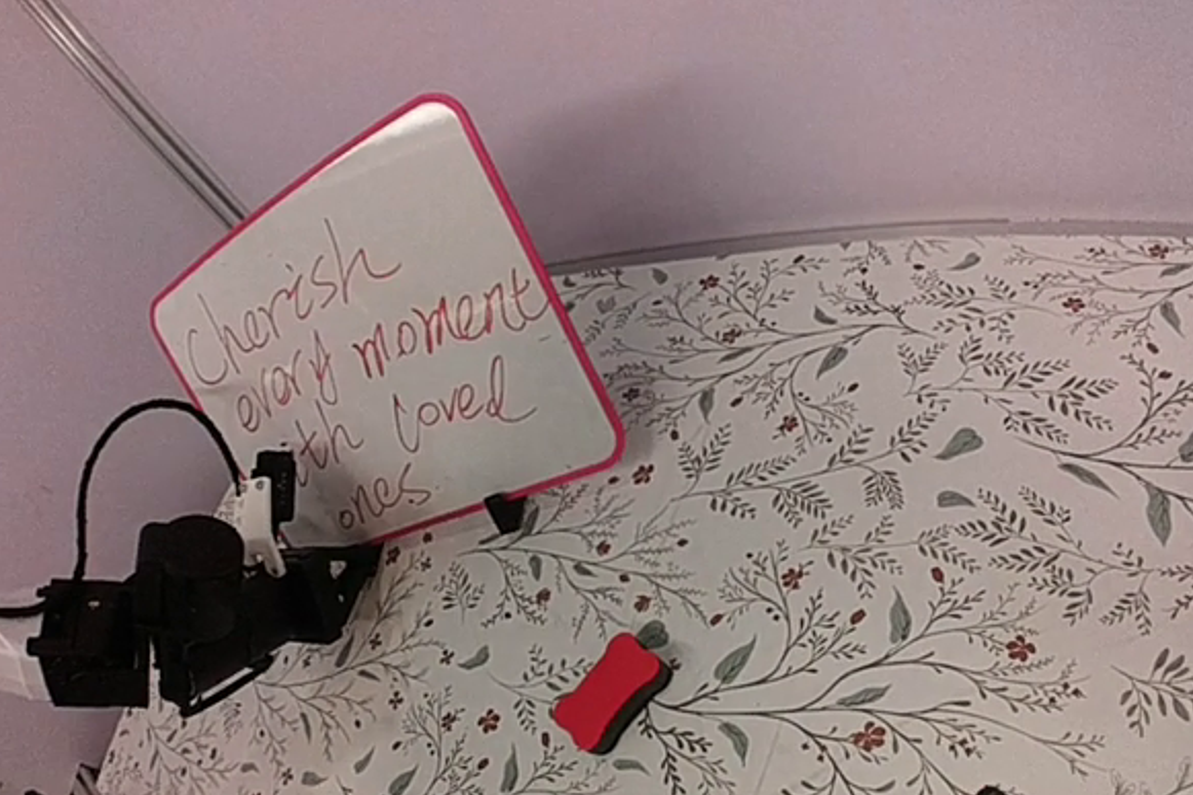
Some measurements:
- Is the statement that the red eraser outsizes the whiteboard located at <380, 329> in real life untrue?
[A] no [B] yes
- B
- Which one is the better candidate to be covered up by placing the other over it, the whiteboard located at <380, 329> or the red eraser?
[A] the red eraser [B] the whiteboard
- A
